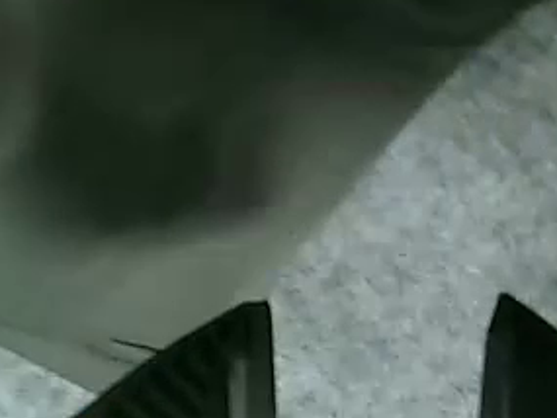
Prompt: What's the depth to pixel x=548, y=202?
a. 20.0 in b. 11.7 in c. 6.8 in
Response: c. 6.8 in

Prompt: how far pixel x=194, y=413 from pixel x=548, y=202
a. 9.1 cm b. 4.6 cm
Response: a. 9.1 cm

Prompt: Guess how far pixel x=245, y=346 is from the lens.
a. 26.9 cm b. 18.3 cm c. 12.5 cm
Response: c. 12.5 cm

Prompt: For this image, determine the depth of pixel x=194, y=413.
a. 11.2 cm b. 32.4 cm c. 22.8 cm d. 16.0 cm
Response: a. 11.2 cm

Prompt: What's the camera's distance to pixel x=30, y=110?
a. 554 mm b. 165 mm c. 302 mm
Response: b. 165 mm

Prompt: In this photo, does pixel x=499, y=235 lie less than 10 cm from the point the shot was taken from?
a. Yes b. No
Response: b. No

